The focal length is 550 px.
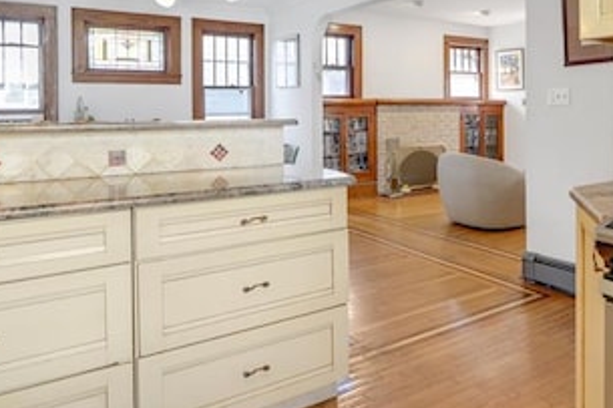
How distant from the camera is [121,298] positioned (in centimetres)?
189

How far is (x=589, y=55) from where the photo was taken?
2989 mm

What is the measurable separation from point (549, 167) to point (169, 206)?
2521 mm

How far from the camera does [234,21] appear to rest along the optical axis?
281 inches

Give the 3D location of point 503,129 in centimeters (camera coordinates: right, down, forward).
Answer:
(320, -120, 839)

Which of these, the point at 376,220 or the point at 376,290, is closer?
the point at 376,290

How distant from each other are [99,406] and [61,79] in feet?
17.5

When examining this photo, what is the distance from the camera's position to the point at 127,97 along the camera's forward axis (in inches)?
265

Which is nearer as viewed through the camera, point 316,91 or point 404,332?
point 404,332

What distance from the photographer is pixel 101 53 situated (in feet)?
21.7

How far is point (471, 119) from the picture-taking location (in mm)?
8061

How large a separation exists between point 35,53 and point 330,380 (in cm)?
563

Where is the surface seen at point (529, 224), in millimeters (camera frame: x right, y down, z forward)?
(1507, 130, 3553)

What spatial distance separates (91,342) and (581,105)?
2.83 meters

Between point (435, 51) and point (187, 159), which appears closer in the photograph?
point (187, 159)

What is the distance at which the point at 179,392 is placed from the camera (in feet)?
6.66

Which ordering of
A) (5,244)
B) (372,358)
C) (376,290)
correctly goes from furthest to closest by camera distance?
(376,290), (372,358), (5,244)

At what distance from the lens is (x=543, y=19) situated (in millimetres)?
3257

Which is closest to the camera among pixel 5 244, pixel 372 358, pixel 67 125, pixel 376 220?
pixel 5 244

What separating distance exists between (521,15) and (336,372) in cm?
689

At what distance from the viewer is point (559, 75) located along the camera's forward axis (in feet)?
10.6

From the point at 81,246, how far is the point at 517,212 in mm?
4035

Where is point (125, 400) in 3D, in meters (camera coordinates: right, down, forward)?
(-0.54, 0.59, 1.95)
